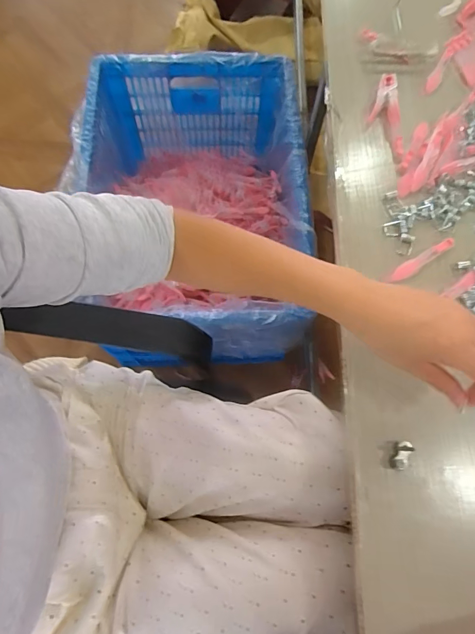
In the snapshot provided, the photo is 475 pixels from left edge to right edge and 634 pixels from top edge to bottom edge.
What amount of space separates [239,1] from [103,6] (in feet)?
1.96

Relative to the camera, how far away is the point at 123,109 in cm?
107.9

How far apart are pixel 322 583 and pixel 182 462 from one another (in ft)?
0.58

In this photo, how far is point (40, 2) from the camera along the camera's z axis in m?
1.68

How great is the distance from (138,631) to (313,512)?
20.4 cm

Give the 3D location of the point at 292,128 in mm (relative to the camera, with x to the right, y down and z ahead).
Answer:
(125, -431, 921)

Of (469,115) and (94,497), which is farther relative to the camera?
(469,115)

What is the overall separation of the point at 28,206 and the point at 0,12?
79.22 inches

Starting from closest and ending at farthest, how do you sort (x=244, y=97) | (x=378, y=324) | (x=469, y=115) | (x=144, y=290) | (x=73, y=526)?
(x=378, y=324)
(x=73, y=526)
(x=469, y=115)
(x=144, y=290)
(x=244, y=97)

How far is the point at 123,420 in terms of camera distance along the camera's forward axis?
0.49 meters

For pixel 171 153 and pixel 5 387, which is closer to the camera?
pixel 5 387

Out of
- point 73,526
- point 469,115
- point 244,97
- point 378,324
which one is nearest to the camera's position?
point 378,324

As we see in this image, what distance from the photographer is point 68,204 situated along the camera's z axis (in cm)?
29.3

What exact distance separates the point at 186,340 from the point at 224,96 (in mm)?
822

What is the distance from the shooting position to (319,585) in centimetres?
35.5

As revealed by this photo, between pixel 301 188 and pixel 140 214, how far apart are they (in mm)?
590

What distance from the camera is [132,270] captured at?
33.0 cm

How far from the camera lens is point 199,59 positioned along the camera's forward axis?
38.04 inches

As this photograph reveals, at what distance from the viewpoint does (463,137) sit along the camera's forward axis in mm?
456

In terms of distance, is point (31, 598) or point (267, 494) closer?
point (31, 598)

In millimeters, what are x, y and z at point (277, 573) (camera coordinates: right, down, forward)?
(37, 235, 370)

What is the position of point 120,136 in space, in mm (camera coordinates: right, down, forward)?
(-314, -482, 1082)

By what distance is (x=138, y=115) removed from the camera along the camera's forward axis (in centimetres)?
111.3
